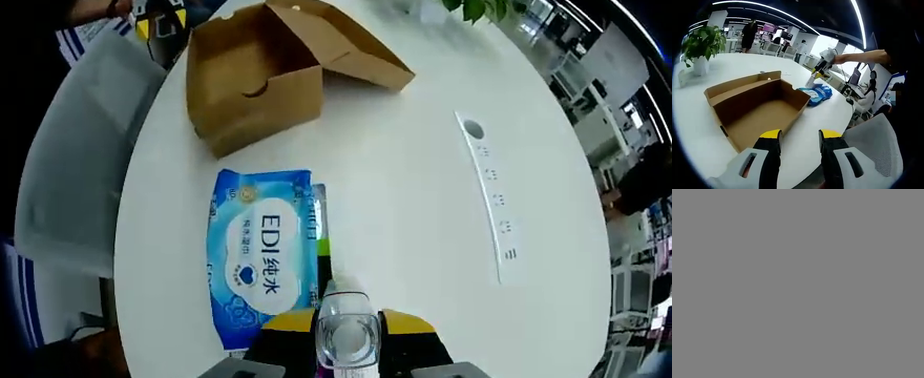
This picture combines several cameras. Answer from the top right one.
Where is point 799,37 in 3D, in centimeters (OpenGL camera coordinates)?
(-18.2, 469.9, -583.9)

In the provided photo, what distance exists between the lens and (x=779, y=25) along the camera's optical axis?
515.5 cm

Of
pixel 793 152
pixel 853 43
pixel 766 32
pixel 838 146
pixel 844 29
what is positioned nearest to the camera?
pixel 838 146

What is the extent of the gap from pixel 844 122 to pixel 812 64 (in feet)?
15.010

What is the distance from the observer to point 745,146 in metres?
0.147

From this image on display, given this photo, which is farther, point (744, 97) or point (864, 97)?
point (864, 97)

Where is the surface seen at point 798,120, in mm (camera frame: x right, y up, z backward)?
(-12, -104, -313)

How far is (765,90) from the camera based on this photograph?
0.287 meters

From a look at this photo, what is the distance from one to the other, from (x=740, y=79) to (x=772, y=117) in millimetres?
229

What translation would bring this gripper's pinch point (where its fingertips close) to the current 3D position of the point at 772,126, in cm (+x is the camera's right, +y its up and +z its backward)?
(-9.0, -5.4, -11.7)

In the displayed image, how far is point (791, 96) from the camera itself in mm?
345

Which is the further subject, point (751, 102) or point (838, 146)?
point (751, 102)

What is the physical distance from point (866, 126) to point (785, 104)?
385 millimetres

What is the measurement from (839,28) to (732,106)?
16.060ft

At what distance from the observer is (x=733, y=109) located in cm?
17.4

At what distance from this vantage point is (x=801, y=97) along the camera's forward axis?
0.329 meters

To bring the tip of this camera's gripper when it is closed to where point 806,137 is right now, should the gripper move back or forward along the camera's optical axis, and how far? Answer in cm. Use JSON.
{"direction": "forward", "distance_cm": 13.3}

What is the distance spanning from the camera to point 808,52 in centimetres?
552.8

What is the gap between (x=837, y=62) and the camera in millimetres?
432

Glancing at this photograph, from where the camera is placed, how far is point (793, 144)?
0.220 meters

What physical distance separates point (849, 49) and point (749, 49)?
16.471 feet

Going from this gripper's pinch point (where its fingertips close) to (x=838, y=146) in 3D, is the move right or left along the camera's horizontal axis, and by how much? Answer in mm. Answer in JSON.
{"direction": "right", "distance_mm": 40}

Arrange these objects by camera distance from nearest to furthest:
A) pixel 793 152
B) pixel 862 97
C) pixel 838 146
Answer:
1. pixel 838 146
2. pixel 793 152
3. pixel 862 97

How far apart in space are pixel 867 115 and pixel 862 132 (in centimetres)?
160.1

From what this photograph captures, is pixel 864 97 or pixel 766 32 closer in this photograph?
pixel 864 97

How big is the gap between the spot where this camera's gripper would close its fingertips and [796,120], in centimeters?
19.1

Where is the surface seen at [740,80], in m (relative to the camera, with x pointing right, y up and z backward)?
(-0.277, 0.058, -0.301)
